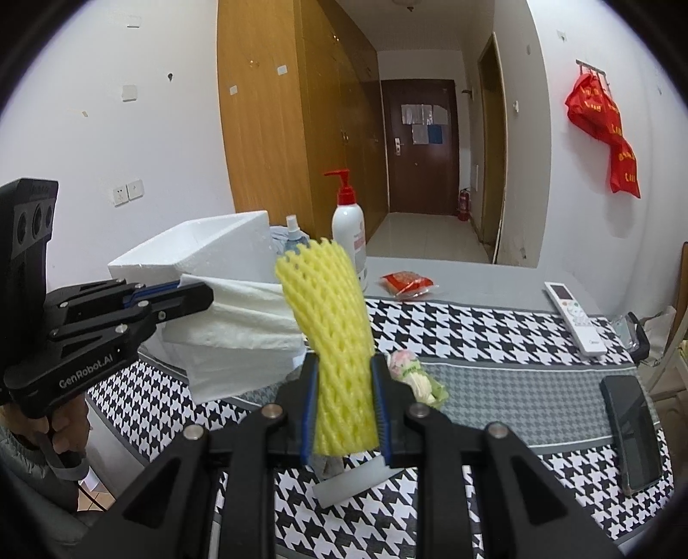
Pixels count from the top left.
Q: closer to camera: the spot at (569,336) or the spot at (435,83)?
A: spot at (569,336)
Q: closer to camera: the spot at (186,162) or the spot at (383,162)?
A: spot at (186,162)
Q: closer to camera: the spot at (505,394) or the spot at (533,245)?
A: spot at (505,394)
